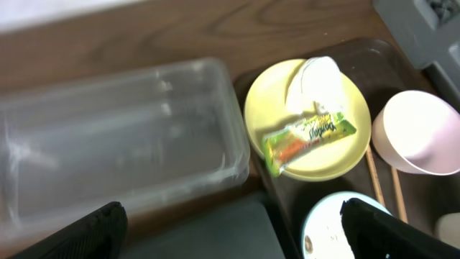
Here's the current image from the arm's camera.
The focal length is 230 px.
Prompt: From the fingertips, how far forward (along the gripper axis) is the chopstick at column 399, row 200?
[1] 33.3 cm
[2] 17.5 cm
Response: 2

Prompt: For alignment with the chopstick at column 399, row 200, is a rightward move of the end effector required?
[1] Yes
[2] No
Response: 1

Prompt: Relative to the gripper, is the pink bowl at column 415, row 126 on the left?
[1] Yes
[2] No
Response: 2

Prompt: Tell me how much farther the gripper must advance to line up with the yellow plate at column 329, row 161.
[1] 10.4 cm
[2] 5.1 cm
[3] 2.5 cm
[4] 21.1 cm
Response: 4

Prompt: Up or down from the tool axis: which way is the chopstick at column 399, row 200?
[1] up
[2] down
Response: 2

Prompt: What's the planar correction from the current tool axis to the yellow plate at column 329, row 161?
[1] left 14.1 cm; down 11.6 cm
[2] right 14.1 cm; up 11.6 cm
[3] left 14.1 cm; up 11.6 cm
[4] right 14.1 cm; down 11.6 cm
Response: 4

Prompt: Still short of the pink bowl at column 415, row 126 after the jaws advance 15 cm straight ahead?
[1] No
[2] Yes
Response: 2

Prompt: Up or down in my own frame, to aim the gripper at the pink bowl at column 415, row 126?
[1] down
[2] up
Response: 1

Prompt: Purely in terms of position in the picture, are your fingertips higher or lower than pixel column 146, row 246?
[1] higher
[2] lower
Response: 1

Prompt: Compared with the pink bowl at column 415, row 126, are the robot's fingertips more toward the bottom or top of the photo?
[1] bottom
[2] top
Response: 1

